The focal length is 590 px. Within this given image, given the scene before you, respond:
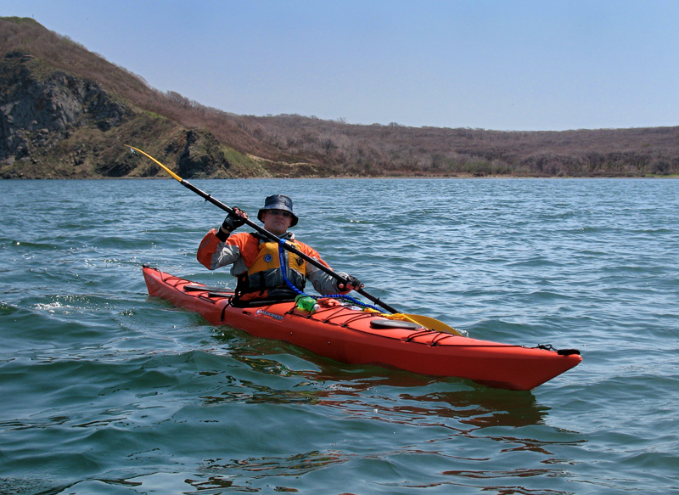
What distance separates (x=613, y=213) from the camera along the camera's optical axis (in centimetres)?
2188

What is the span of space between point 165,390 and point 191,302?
8.69 feet

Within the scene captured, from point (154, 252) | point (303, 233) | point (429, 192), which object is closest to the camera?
point (154, 252)

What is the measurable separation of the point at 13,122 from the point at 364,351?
63288mm

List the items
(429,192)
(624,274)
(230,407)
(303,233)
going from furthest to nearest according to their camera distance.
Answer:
(429,192), (303,233), (624,274), (230,407)

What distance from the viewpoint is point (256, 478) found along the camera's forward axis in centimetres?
323

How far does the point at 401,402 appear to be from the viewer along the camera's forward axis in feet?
14.6

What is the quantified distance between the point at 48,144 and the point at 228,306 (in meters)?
59.4

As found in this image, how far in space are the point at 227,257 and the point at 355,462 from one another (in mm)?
2925

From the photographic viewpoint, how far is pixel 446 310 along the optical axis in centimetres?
725

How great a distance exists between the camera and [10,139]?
57438mm

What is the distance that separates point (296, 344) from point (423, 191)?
116ft

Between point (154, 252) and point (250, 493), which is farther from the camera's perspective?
point (154, 252)

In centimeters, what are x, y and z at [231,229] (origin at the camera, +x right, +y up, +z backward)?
(-103, 17, -565)

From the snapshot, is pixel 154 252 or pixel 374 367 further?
pixel 154 252

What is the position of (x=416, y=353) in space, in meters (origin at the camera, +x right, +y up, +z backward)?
(0.64, -0.88, -4.94)

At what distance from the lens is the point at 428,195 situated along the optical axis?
34.5 metres

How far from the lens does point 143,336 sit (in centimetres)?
626

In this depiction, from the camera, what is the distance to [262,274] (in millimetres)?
6270

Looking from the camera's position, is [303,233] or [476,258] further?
[303,233]

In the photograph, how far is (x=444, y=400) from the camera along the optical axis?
4500 millimetres

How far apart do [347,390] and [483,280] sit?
194 inches

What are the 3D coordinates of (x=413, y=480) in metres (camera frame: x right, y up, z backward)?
(0.40, -1.27, -3.23)
